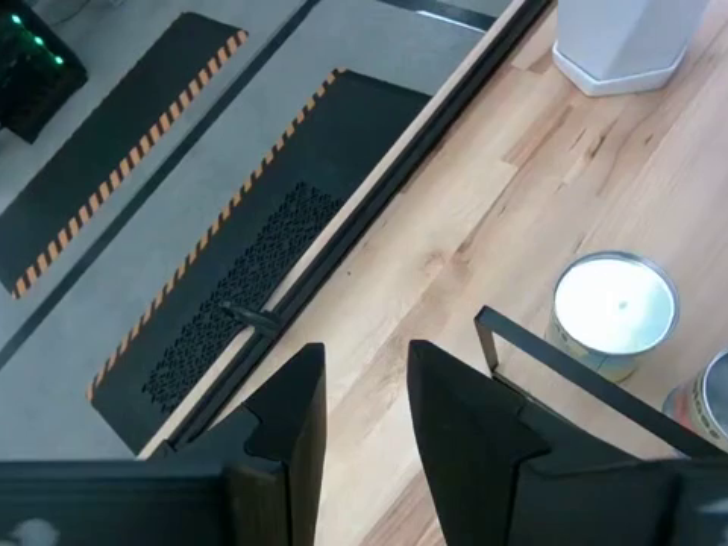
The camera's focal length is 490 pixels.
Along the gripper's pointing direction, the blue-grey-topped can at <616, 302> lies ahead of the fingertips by 18.1 centimeters.
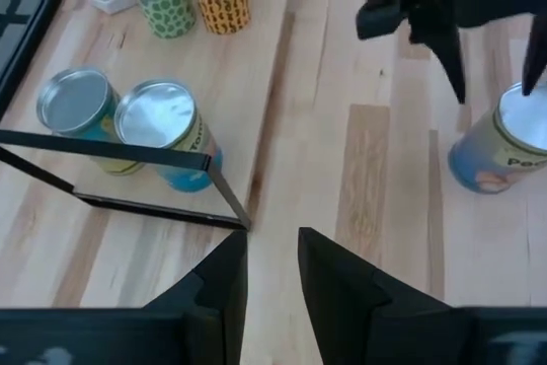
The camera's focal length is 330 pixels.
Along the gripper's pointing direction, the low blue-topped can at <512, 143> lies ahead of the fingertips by 16.6 centimeters.
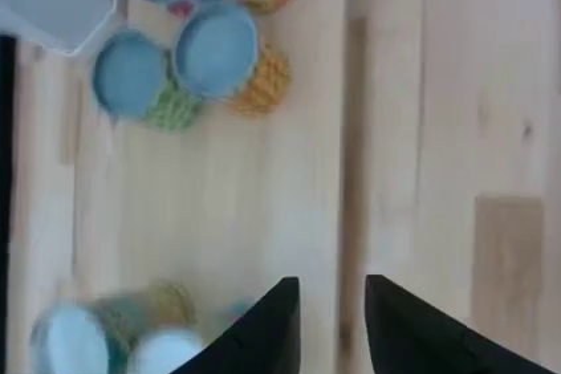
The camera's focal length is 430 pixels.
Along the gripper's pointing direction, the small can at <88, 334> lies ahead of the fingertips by 13.3 centimeters.
